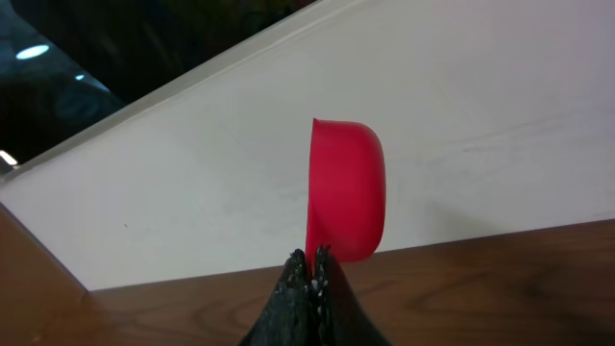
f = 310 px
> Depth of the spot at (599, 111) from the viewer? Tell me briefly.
Maybe 339 millimetres.
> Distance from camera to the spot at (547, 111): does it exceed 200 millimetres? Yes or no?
yes
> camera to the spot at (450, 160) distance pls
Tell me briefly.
Depth: 409 millimetres.
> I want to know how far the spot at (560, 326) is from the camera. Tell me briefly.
310 millimetres or so.
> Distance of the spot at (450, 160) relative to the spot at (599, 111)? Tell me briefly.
Best guess: 157 millimetres.
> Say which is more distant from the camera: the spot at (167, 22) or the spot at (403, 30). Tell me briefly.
The spot at (167, 22) is the more distant one.
